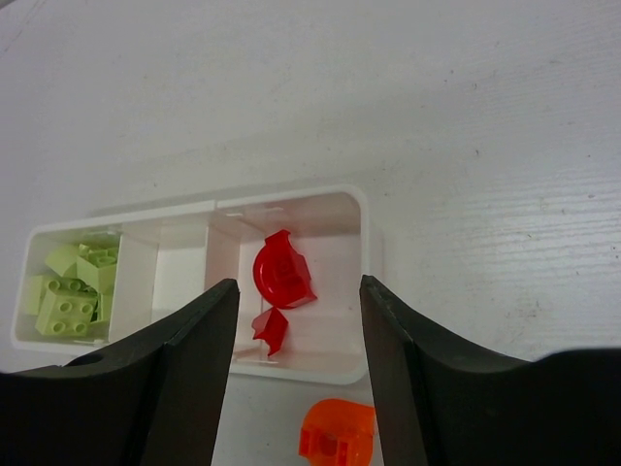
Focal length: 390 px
Measured from the camera, the spot at pixel (x=189, y=74) is 36.0 cm away.
The vector from the spot at pixel (x=103, y=285) to the spot at pixel (x=592, y=246) has a length of 32.2 cm.
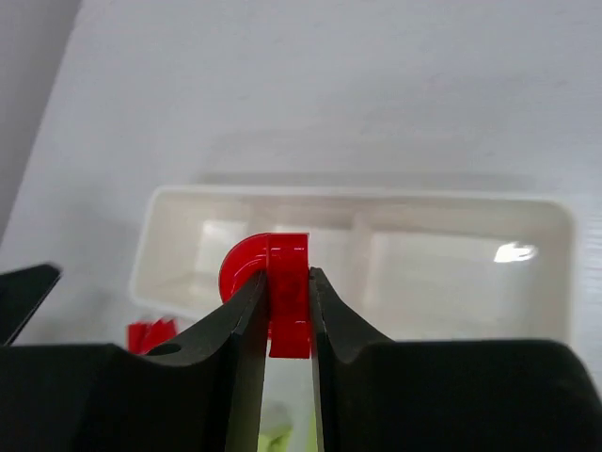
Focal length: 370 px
Measured from the camera, the spot at pixel (x=97, y=374) is 3.8 cm away.
The vector from the spot at pixel (x=48, y=34) to the spot at pixel (x=518, y=108) has a length of 71.2 cm.
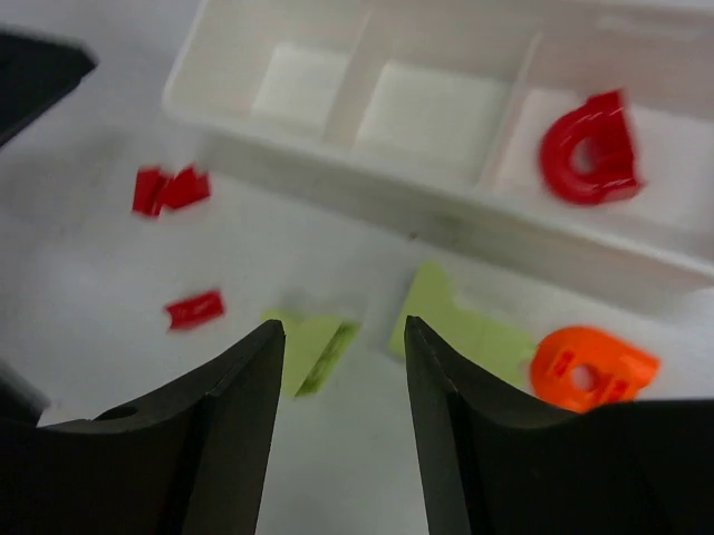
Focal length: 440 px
Measured from the camera, the spot at pixel (x=189, y=203) is 29.5 cm away.
The vector from the spot at pixel (x=177, y=293) to the spot at pixel (x=310, y=206) has a length of 10.8 cm.
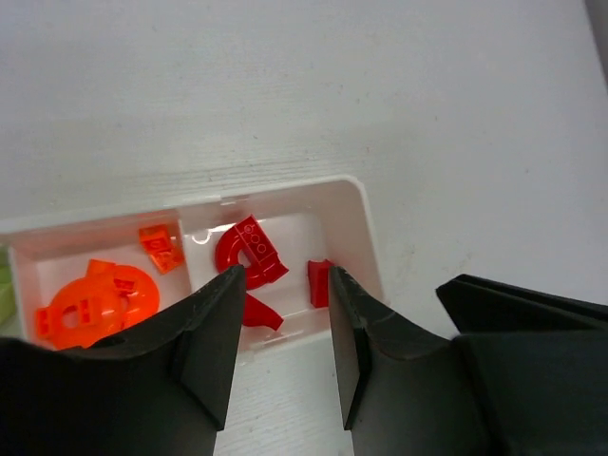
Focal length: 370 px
Measured from the camera, the spot at pixel (x=232, y=300) is 12.3 cm away.
The vector from the spot at pixel (x=583, y=105) to the spot at pixel (x=448, y=27) has a length of 20.9 cm.
